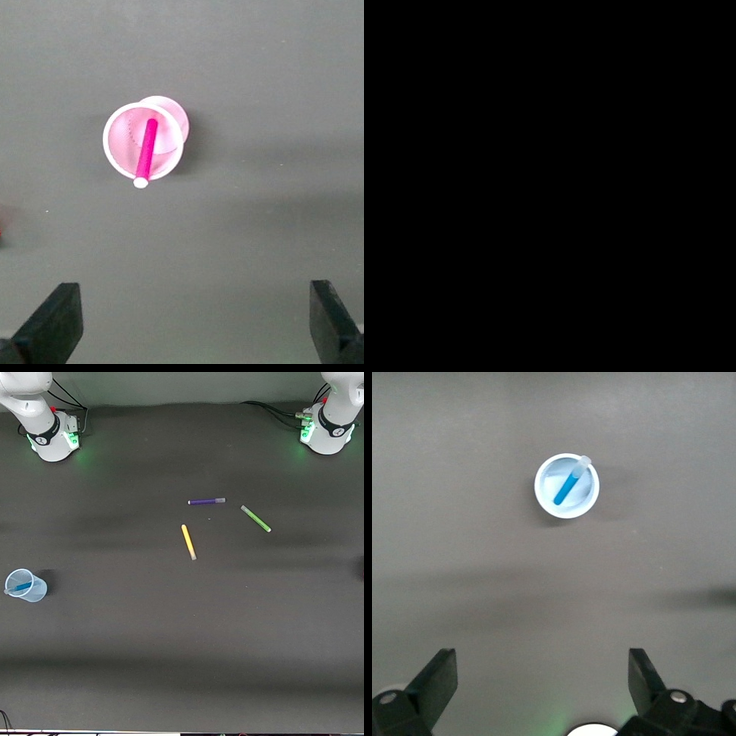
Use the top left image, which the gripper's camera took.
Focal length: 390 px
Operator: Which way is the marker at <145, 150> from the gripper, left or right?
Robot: Left.
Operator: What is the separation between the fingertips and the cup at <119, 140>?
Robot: 34.5 cm.
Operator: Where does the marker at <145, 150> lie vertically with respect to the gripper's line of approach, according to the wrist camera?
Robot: 4.7 cm up.
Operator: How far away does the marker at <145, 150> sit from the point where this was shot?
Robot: 45.3 cm.
